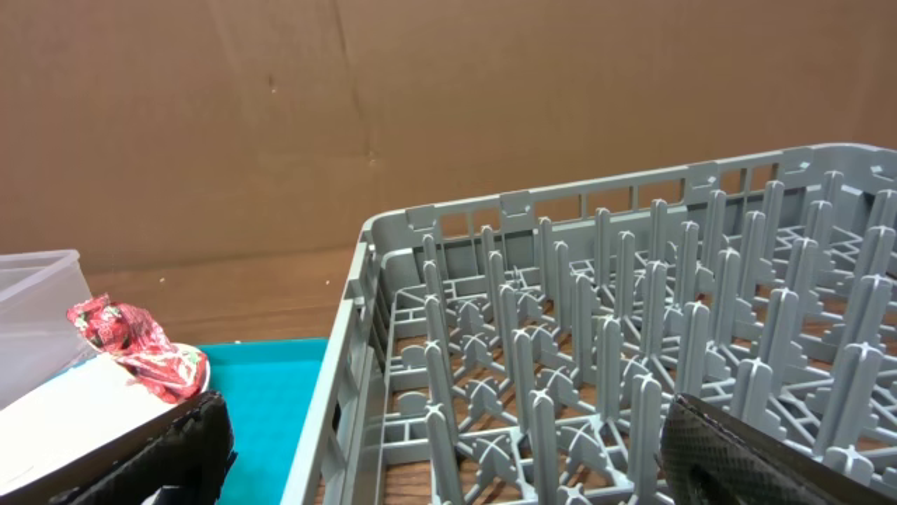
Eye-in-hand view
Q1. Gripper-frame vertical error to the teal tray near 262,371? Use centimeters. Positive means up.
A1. -20.4

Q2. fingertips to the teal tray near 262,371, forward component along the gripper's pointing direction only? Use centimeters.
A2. 26.2

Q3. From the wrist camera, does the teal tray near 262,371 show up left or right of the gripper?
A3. left

